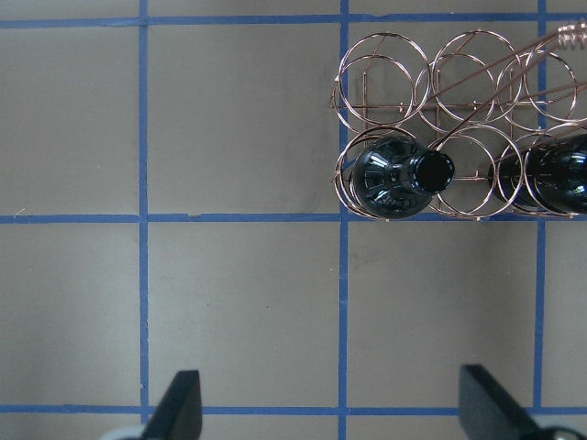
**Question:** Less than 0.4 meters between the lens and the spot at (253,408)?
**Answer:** no

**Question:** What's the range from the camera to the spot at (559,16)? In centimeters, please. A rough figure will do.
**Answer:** 50 centimeters

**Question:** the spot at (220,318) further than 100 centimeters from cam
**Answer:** no

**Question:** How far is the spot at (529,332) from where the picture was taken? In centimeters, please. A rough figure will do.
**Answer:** 51 centimeters

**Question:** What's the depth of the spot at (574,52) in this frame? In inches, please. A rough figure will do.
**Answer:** 20 inches

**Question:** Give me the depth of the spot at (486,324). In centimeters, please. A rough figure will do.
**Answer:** 51 centimeters

